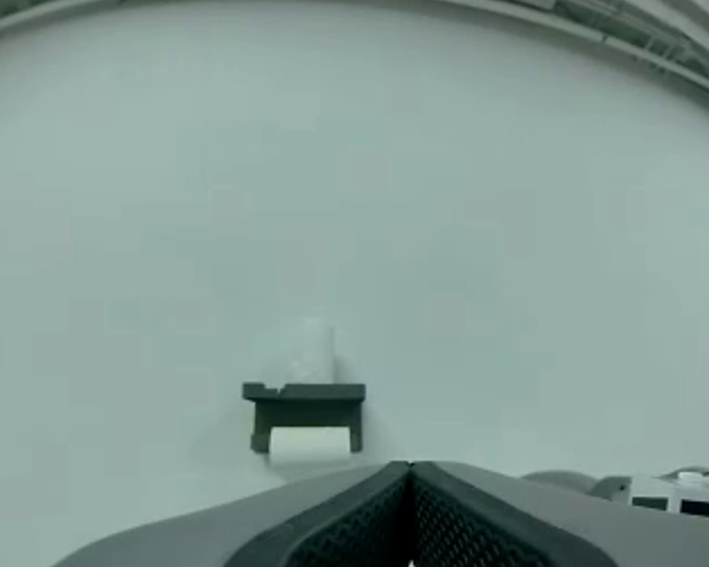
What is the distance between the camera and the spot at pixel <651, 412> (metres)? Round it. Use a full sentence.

The estimated depth of the spot at pixel <651, 412> from the camera is 0.57m.

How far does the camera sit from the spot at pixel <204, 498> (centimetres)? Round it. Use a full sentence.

The range from the camera to the spot at pixel <204, 498> is 45cm.

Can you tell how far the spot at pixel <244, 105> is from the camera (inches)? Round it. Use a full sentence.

The z-distance from the camera to the spot at pixel <244, 105> is 29in.

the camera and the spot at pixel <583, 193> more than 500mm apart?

yes

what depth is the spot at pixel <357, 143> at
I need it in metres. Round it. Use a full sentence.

The spot at pixel <357, 143> appears at a camera distance of 0.73m.

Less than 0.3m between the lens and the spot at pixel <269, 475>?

no

